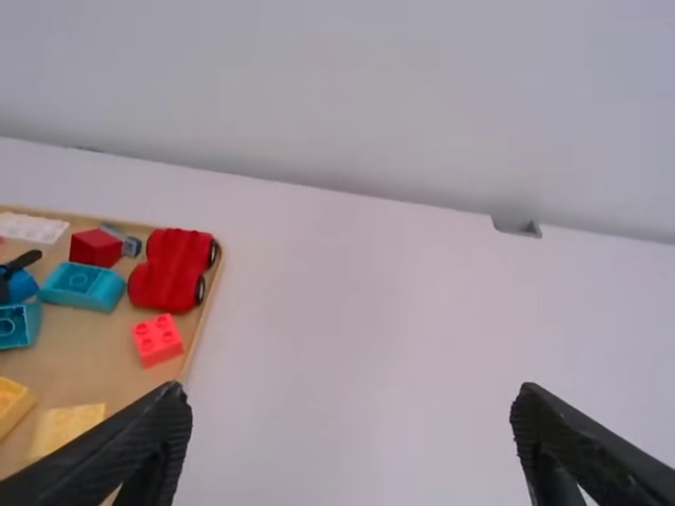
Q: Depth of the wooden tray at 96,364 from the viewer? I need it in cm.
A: 32.9
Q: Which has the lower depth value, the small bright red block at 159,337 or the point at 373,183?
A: small bright red block at 159,337
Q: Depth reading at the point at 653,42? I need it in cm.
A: 42.0
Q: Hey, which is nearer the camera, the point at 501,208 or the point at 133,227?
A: point at 133,227
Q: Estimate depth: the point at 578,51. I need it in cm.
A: 43.0
